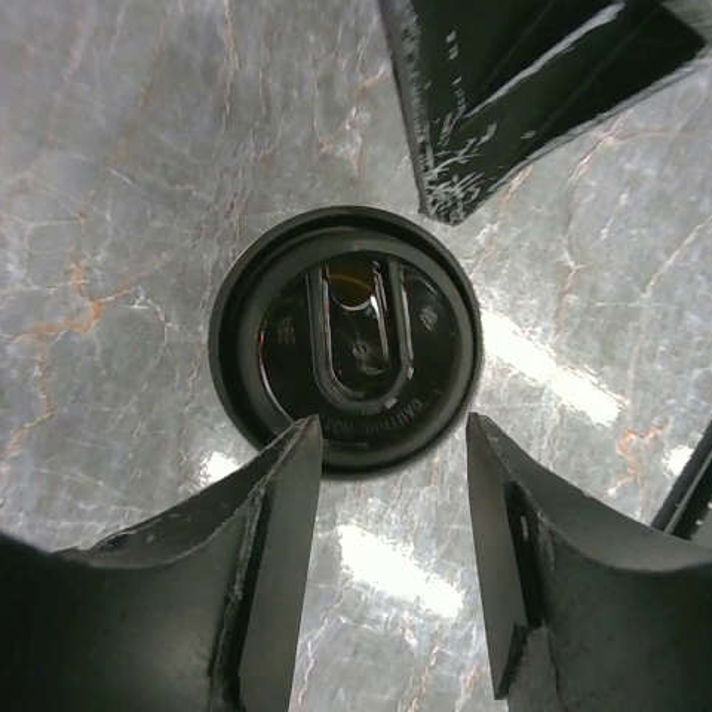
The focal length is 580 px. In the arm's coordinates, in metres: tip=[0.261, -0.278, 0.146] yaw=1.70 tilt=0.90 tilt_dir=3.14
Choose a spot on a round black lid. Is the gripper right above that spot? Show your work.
Round black lid: at (346, 318)
Where the gripper would land: (377, 419)
Error right in the picture ≈ -0.009 m
Error up in the picture ≈ 0.031 m
Picture right, in the arm's axes = (cos(yaw), sin(yaw)) = (cos(1.70), sin(1.70)) = (-0.129, 0.992)
Picture up, in the arm's axes = (-sin(yaw), cos(yaw)) = (-0.992, -0.129)
Move = error right · picture right + error up · picture up = -0.009 · (-0.129, 0.992) + 0.031 · (-0.992, -0.129) = (-0.030, -0.013) m
New position = tip + move = (0.261, -0.278) + (-0.030, -0.013) = (0.231, -0.291) m
Distance to move = √((-0.030)² + (-0.013)²) = 0.033 m
Lined up (within 0.02 m)? 0.033 ≥ 0.02, so no
